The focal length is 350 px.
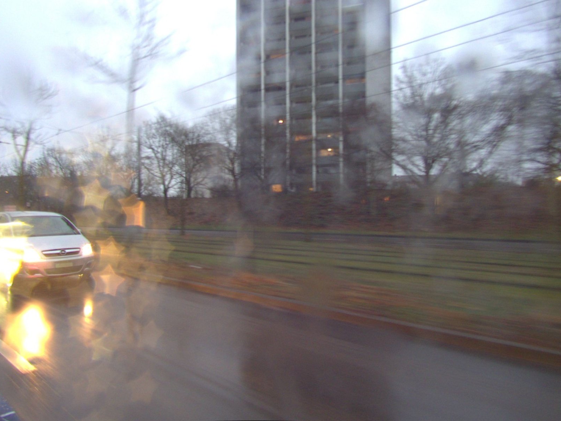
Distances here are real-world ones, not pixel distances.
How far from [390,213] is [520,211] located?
25.7ft

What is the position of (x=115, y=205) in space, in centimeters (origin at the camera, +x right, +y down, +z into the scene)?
(-2727, -78, 5603)

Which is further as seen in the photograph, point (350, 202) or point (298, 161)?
point (298, 161)

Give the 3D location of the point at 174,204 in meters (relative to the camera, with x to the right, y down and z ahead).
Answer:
(-14.48, -0.83, 46.81)

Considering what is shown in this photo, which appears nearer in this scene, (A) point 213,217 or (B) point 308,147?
(B) point 308,147

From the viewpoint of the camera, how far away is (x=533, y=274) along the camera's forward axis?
789 centimetres

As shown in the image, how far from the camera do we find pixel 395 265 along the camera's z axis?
361 inches

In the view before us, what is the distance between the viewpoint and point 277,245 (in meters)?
16.7

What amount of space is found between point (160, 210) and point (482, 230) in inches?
1444

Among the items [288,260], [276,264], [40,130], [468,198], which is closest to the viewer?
[276,264]

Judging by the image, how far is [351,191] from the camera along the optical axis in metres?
33.2

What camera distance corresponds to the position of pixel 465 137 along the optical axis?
100 ft

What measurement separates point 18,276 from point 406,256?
10.5 m

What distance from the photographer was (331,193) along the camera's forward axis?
112 feet

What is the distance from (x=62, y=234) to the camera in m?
8.12

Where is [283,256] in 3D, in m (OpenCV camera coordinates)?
(0.08, 1.45, 11.33)

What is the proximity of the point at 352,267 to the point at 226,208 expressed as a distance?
31.6 meters

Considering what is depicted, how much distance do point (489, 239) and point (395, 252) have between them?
9845 millimetres

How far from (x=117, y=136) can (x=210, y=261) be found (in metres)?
19.8

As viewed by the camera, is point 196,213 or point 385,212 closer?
point 385,212

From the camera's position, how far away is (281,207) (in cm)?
3478

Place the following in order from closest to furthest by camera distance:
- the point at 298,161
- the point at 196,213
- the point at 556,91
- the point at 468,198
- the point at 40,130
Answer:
the point at 556,91
the point at 40,130
the point at 468,198
the point at 298,161
the point at 196,213

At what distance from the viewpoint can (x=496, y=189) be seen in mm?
25458
